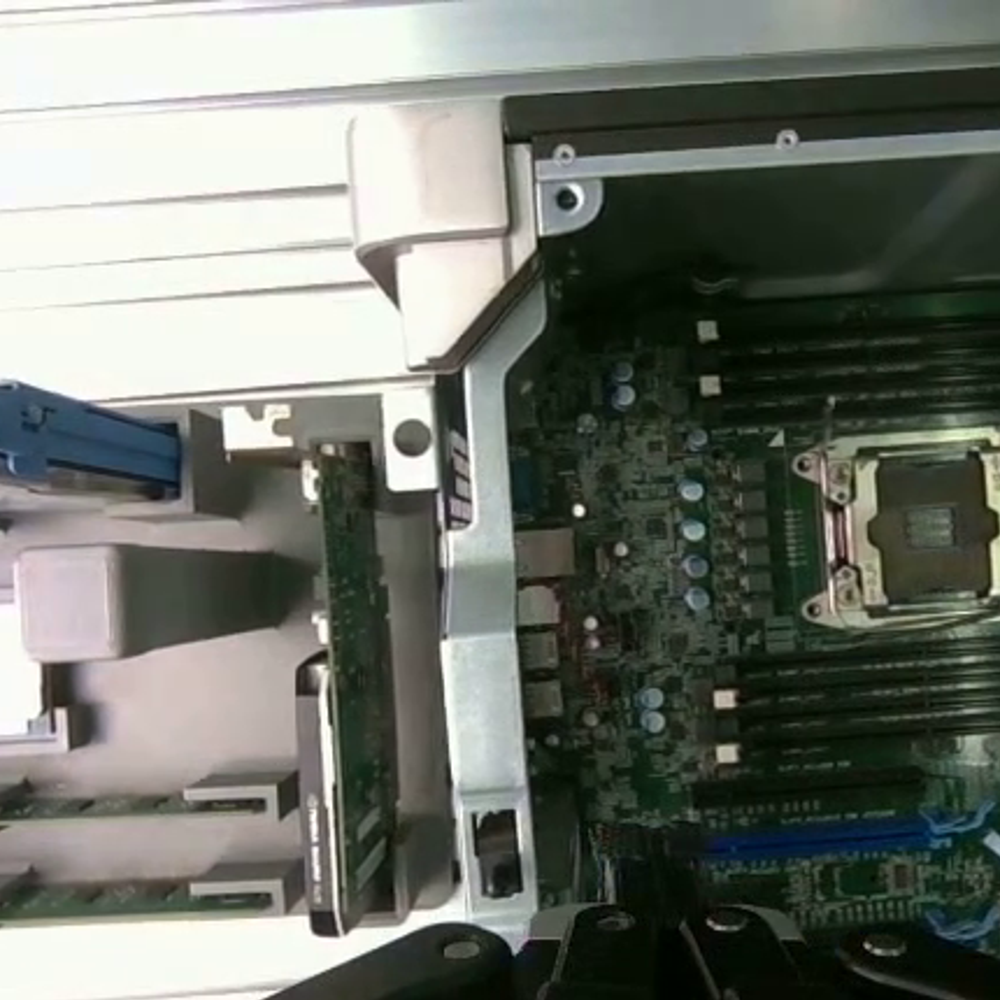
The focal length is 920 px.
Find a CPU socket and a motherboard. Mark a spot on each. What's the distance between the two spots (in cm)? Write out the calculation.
CPU socket: pixel (929, 512), depth ≈ 34.9 cm
Motherboard: pixel (908, 629), depth ≈ 35.0 cm
Difference across the image ≈ 4.5 cm
Depth difference = 35.0 - 34.9 = 0.1 cm
Total distance = √(difference across the image² + depth difference²) = √(4.5² + 0.1²) = 4.5 cm
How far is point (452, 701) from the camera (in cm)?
20.2
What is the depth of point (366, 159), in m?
0.20
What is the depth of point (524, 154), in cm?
20.2
